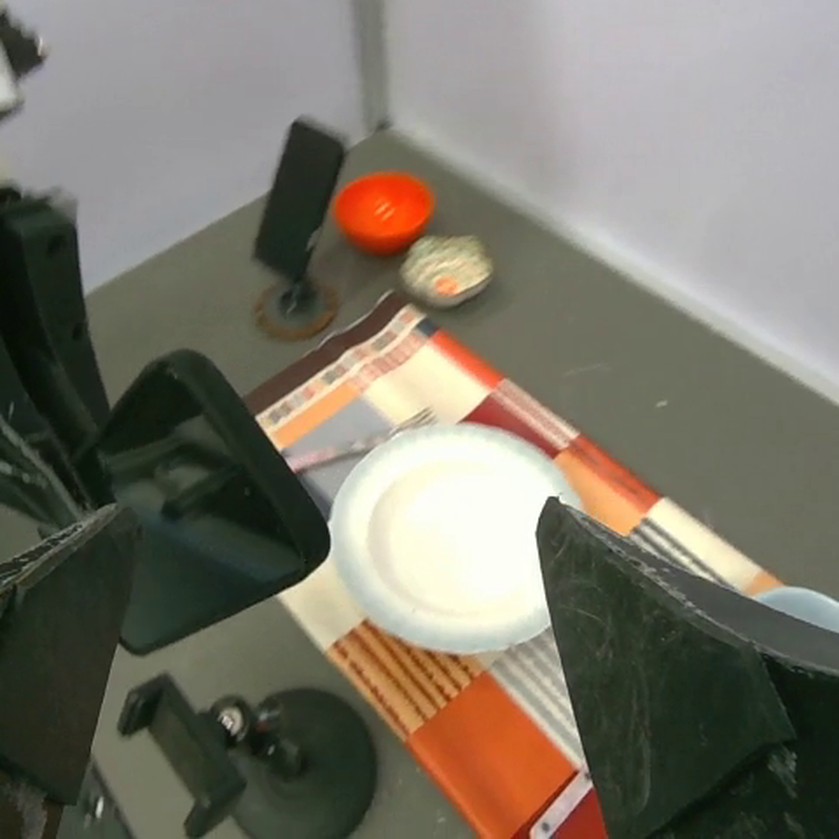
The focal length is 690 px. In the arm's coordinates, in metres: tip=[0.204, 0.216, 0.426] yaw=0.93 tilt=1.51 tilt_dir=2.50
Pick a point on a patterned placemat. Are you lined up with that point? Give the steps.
Patterned placemat: pixel (486, 721)
Where the gripper would land if it went straight down: (385, 800)
Error right in the image ≈ 0.077 m
Error up in the image ≈ 0.050 m
Image right, in the arm's axes = (cos(yaw), sin(yaw)) = (cos(0.93), sin(0.93)) = (0.598, 0.802)
Image up, in the arm's axes = (-sin(yaw), cos(yaw)) = (-0.802, 0.598)
Move = error right * image right + error up * image up = 0.077 * (0.598, 0.802) + 0.050 * (-0.802, 0.598) = (0.006, 0.092) m
Goal = tip + move = (0.204, 0.216) + (0.006, 0.092) = (0.210, 0.308) m
Length of the move = sqrt(0.006^2 + 0.092^2) = 0.092 m
Lined up (within 0.02 m)? 0.092 >= 0.02, so no
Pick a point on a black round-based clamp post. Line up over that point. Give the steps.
Black round-based clamp post: pixel (273, 773)
Where the gripper would land if it went straight down: (385, 800)
Error right in the image ≈ -0.080 m
Error up in the image ≈ 0.017 m
Image right, in the arm's axes = (cos(yaw), sin(yaw)) = (cos(0.93), sin(0.93)) = (0.598, 0.802)
Image up, in the arm's axes = (-sin(yaw), cos(yaw)) = (-0.802, 0.598)
Move = error right * image right + error up * image up = -0.080 * (0.598, 0.802) + 0.017 * (-0.802, 0.598) = (-0.061, -0.054) m
Goal = tip + move = (0.204, 0.216) + (-0.061, -0.054) = (0.143, 0.162) m
Length of the move = sqrt((-0.061)^2 + (-0.054)^2) = 0.081 m
Lined up before the move (within 0.02 m)? 0.081 >= 0.02, so no
